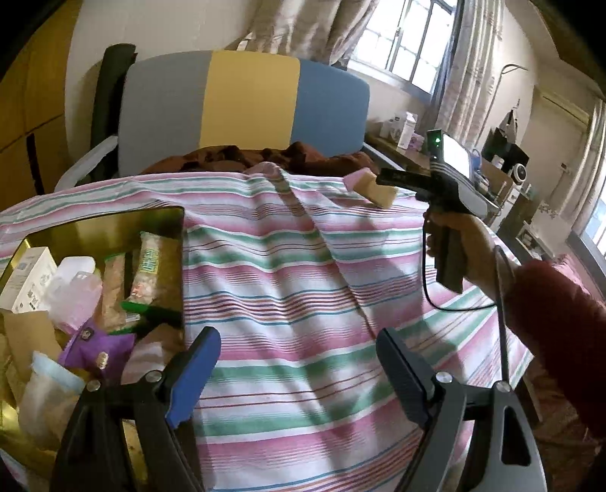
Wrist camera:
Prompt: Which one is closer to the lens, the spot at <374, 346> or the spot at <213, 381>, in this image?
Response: spot at <213, 381>

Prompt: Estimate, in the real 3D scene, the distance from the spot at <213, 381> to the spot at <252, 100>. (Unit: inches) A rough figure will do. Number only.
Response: 38

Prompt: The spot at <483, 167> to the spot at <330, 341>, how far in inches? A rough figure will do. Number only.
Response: 97

